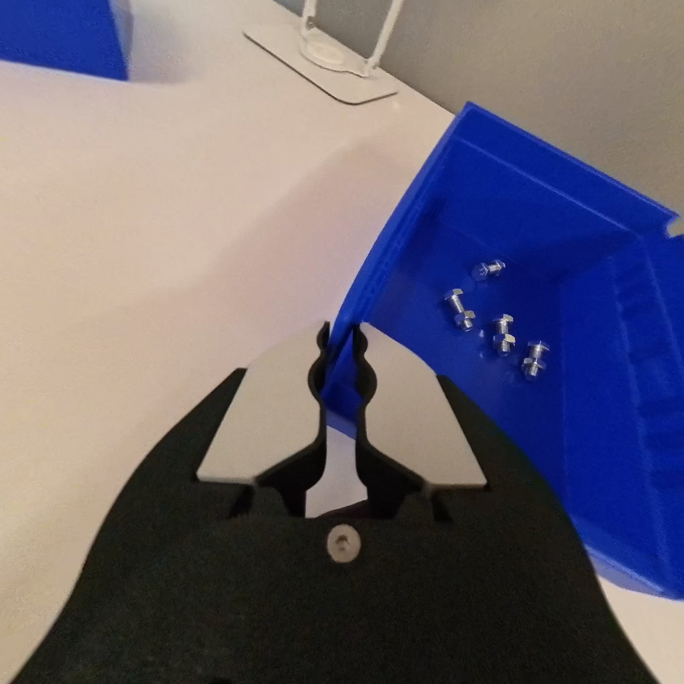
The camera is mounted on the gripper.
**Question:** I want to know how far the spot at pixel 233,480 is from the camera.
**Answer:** 6.2 centimeters.

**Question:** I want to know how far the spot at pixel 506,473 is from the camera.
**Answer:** 6.3 centimeters.

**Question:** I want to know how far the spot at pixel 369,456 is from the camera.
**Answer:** 7.0 centimeters.

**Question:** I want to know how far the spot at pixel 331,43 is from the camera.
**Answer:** 49.8 centimeters.

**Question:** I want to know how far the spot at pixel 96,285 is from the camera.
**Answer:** 19.2 centimeters.

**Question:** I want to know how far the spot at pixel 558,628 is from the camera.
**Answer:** 4.0 centimeters.

